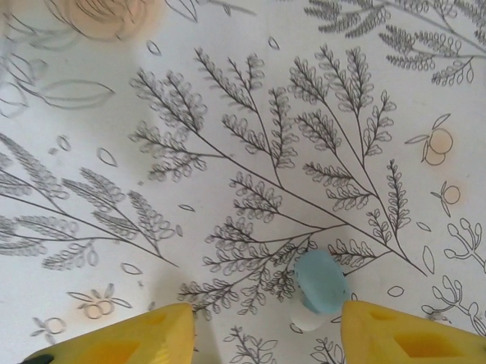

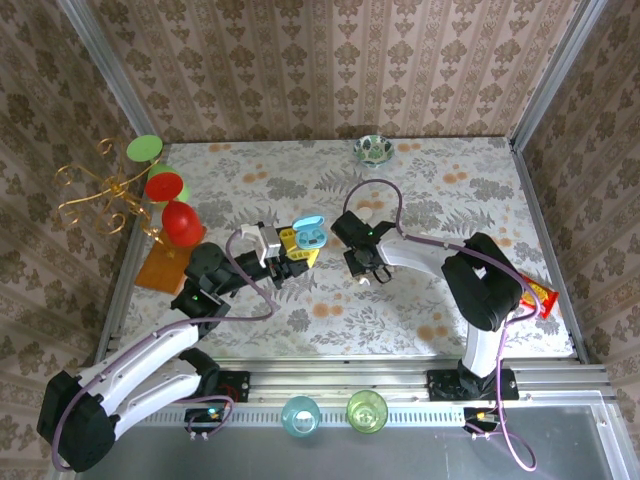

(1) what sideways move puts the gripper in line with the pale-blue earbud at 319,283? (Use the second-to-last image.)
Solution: 1.8cm to the right.
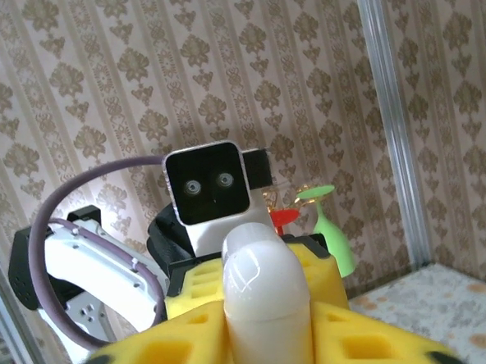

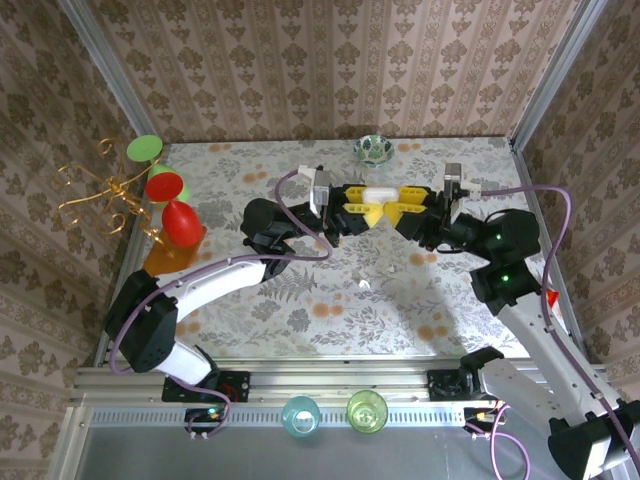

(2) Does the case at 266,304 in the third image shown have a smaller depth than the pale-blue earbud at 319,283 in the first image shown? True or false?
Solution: True.
